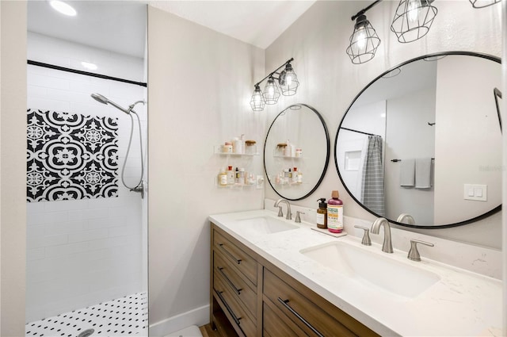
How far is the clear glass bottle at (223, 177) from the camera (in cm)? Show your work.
Edges: (222, 168), (222, 186)
Physical span ≈ 15.7 cm
Span in the image = 186 − 168 = 18 px
Focal length ≈ 200 px
Depth = focal length × physical span / span in the image = 200 × 15.7 / 18 = 174.4 cm
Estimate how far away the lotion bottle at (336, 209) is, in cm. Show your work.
Edges: (335, 190), (335, 233)
Physical span ≈ 26.8 cm
Span in the image = 233 − 190 = 43 px
Depth = focal length × physical span / span in the image = 200 × 26.8 / 43 = 124.7 cm
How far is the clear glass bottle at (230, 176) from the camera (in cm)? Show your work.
Edges: (230, 165), (230, 184)
Physical span ≈ 18.0 cm
Span in the image = 184 − 165 = 19 px
Depth = focal length × physical span / span in the image = 200 × 18.0 / 19 = 189.5 cm
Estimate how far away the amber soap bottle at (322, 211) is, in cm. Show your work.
Edges: (322, 197), (321, 228)
Physical span ≈ 20.5 cm
Span in the image = √((322 − 321)² + (228 − 197)²) = 31 px
Depth = focal length × physical span / span in the image = 200 × 20.5 / 31 = 132.3 cm
